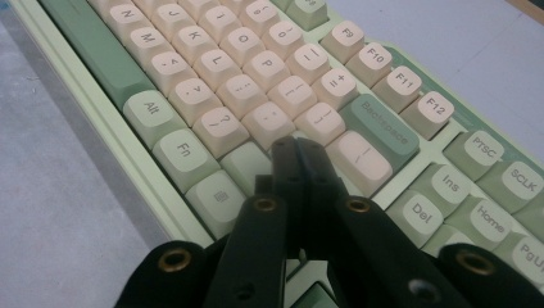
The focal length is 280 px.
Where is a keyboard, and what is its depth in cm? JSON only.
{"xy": [256, 64], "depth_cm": 13.1}
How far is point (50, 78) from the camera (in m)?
0.142
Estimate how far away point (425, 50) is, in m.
0.216
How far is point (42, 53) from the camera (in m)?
0.132
